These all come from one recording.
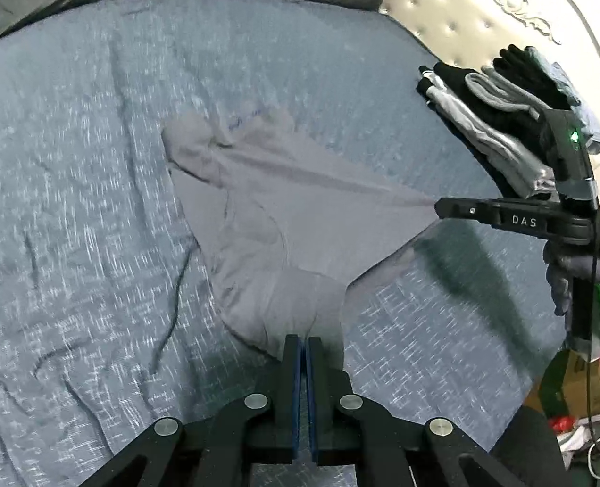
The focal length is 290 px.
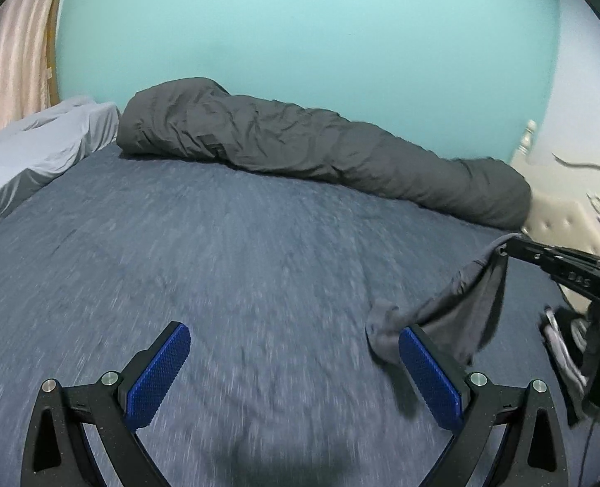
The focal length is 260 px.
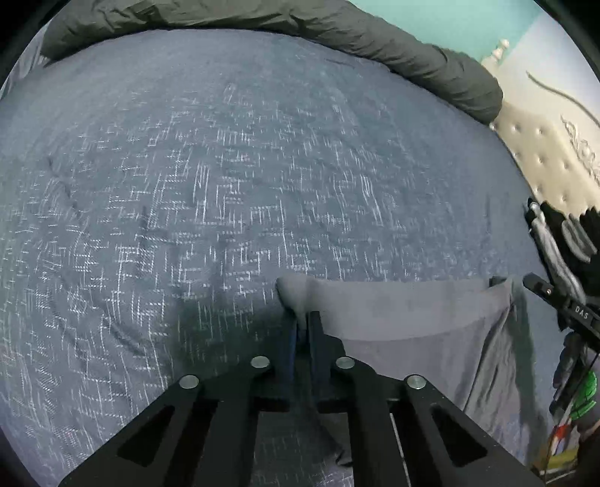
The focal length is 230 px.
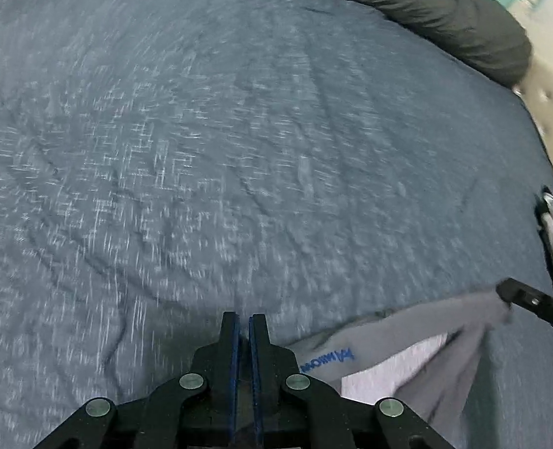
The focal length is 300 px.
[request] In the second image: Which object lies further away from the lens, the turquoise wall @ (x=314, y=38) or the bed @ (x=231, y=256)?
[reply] The turquoise wall is the farther one.
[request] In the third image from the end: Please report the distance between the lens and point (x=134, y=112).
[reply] About 615 mm.
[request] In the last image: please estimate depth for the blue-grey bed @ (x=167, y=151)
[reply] It's 254 mm away.
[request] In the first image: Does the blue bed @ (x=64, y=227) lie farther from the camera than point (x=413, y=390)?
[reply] no
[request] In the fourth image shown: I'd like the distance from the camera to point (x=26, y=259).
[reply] It's roughly 170 mm from the lens.
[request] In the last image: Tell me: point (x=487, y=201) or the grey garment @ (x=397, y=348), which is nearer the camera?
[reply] Closer: the grey garment @ (x=397, y=348)
